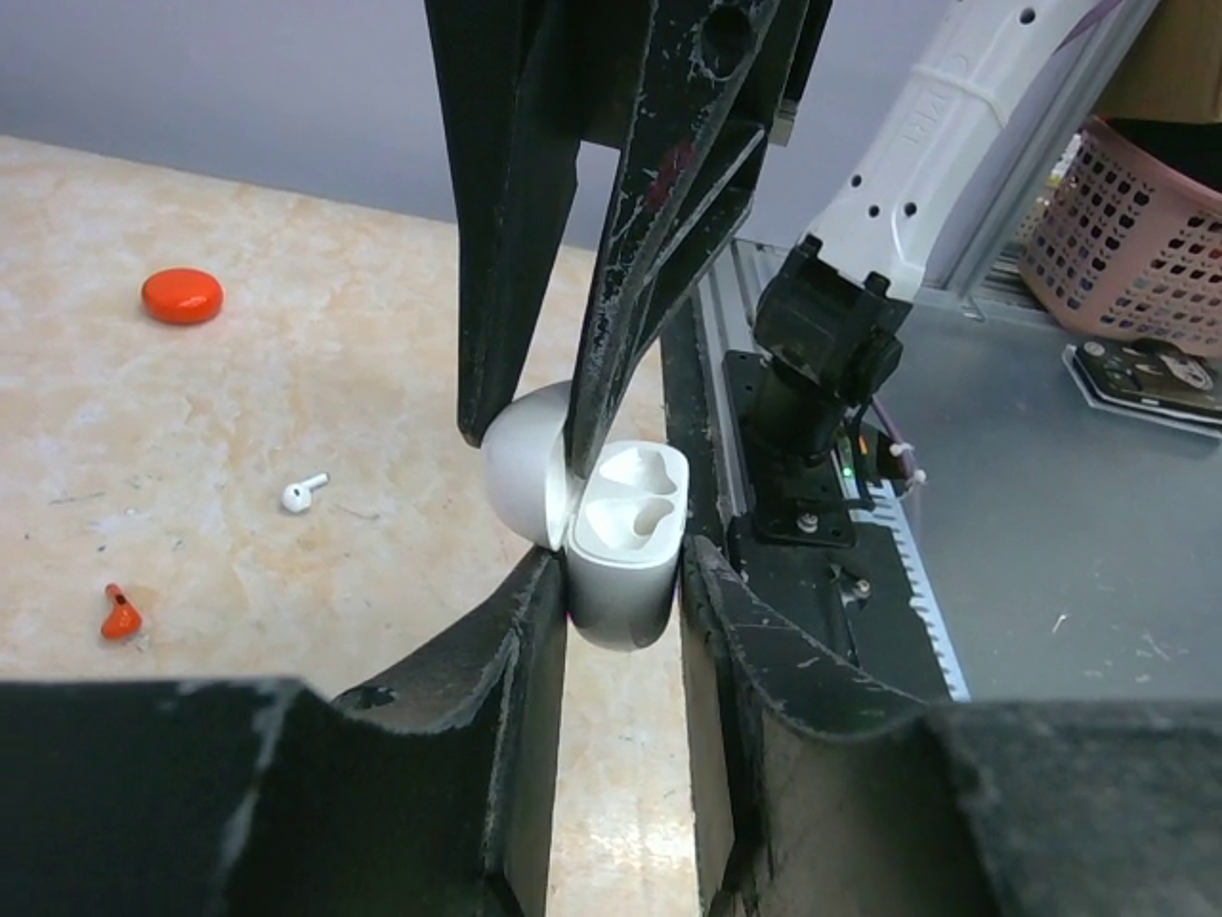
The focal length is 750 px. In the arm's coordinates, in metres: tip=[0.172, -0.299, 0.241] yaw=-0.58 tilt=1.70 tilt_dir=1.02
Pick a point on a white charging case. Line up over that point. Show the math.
White charging case: at (617, 526)
Where the gripper would land: (625, 555)
Offset right in the picture ≈ -0.004 m
Offset up in the picture ≈ -0.004 m
Picture right, in the arm's axes = (cos(yaw), sin(yaw)) = (cos(-0.58), sin(-0.58)) = (0.836, -0.548)
Picture up, in the arm's axes = (-sin(yaw), cos(yaw)) = (0.548, 0.836)
Move = offset right * picture right + offset up * picture up = -0.004 * (0.836, -0.548) + (-0.004) * (0.548, 0.836) = (-0.006, -0.001) m
Target = tip + move = (0.172, -0.299) + (-0.006, -0.001) = (0.166, -0.300) m
Distance to move = sqrt((-0.006)^2 + (-0.001)^2) = 0.006 m
Lined up to begin with (within 0.02 m)? 0.006 < 0.02, so yes
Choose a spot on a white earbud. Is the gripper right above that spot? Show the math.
White earbud: at (298, 495)
Where the gripper would land: (625, 555)
Offset right in the picture ≈ -0.154 m
Offset up in the picture ≈ 0.191 m
Picture right, in the arm's axes = (cos(yaw), sin(yaw)) = (cos(-0.58), sin(-0.58)) = (0.836, -0.548)
Picture up, in the arm's axes = (-sin(yaw), cos(yaw)) = (0.548, 0.836)
Move = offset right * picture right + offset up * picture up = -0.154 * (0.836, -0.548) + 0.191 * (0.548, 0.836) = (-0.024, 0.244) m
Target = tip + move = (0.172, -0.299) + (-0.024, 0.244) = (0.148, -0.055) m
Distance to move = sqrt((-0.024)^2 + 0.244^2) = 0.245 m
Lined up (within 0.02 m)? 0.245 >= 0.02, so no
